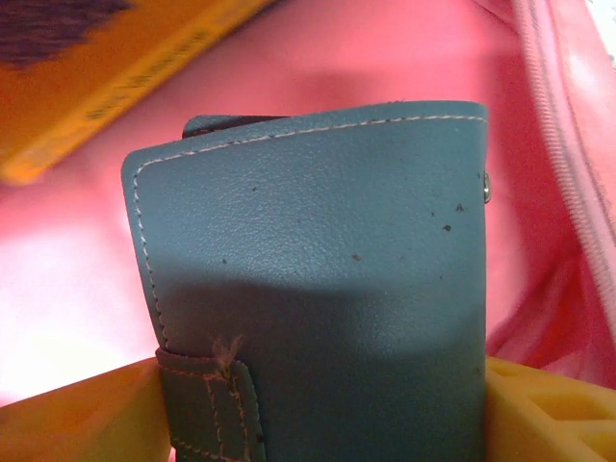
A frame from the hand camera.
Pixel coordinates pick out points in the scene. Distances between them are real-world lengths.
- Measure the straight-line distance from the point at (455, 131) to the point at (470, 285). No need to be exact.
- Approximately 0.03 m
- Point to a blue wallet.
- (318, 241)
